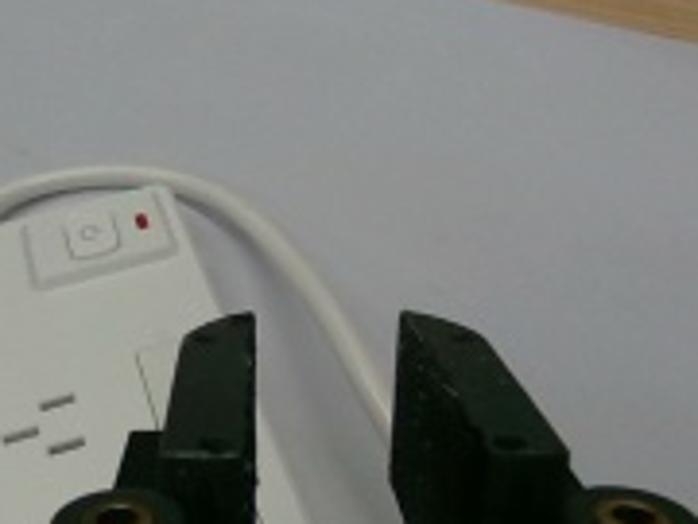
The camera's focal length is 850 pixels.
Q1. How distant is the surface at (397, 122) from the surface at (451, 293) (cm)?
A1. It's about 8.6 centimetres.

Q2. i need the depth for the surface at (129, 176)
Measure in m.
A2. Looks like 0.271 metres.

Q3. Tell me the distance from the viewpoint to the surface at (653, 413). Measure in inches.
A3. Roughly 8.2 inches.

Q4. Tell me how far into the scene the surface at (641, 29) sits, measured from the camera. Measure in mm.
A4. It's 373 millimetres away.

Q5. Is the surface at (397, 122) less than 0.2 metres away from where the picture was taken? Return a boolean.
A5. false

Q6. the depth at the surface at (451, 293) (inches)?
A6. Around 9.4 inches.

